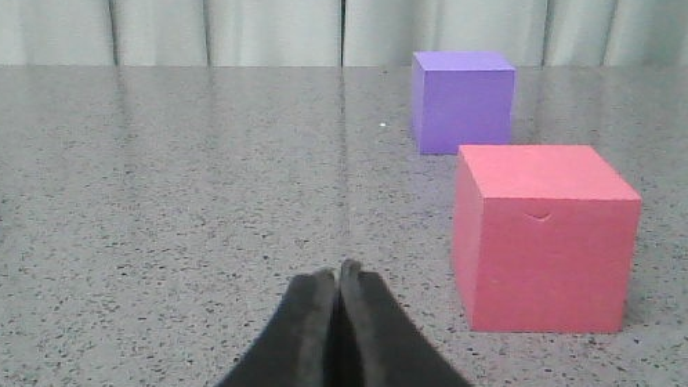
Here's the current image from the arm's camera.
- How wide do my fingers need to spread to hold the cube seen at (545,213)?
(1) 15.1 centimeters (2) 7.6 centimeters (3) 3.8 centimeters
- 2
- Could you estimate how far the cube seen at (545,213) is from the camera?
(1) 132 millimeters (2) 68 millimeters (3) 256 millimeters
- 3
